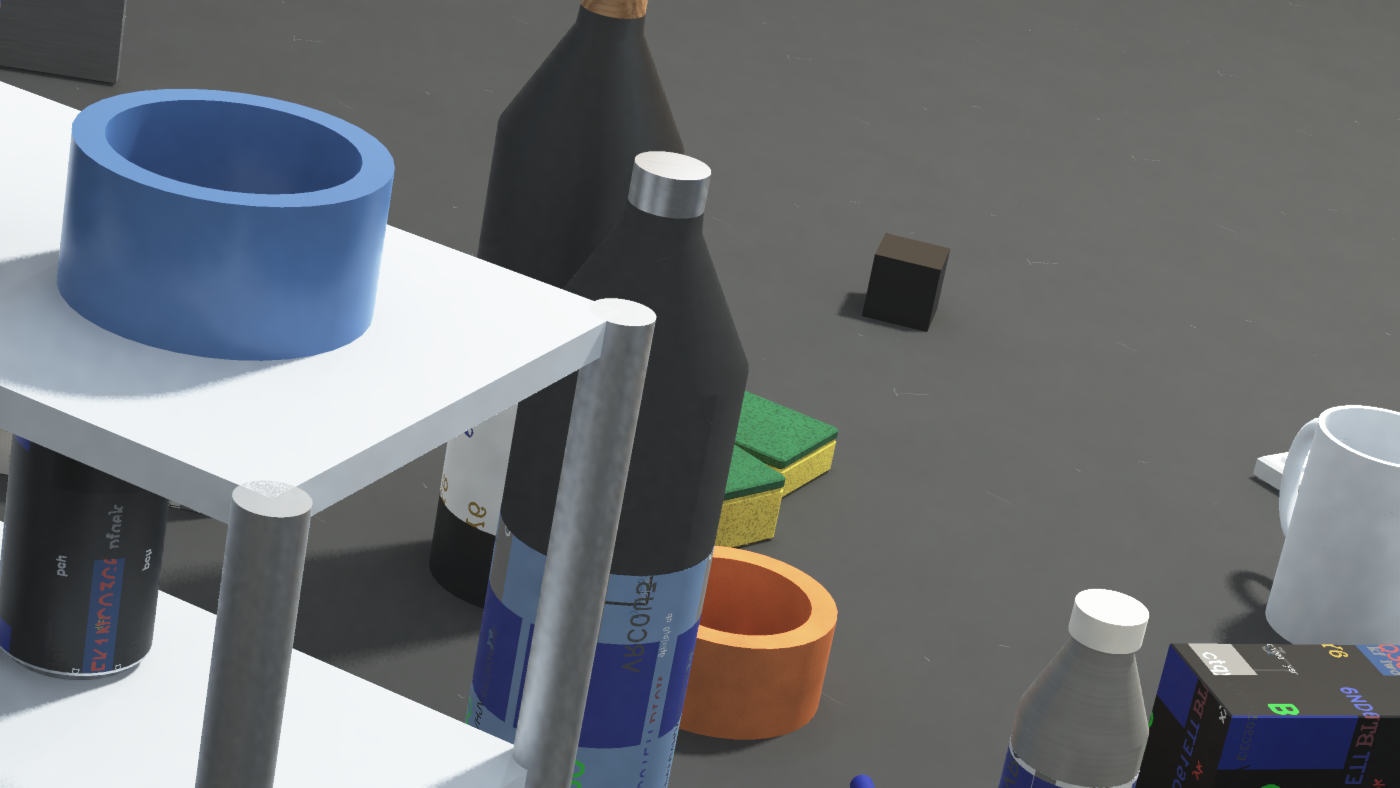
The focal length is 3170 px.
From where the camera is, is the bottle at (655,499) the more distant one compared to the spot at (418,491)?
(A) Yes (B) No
(B) No

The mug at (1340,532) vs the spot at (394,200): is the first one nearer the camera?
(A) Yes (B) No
(A) Yes

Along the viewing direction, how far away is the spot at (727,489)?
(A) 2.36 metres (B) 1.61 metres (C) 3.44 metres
(B) 1.61 metres

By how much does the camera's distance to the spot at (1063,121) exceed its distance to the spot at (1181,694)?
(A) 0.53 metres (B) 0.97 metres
(B) 0.97 metres

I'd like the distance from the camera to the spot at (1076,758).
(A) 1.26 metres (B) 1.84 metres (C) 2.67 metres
(A) 1.26 metres

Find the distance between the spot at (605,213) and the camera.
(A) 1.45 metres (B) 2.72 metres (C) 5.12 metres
(A) 1.45 metres

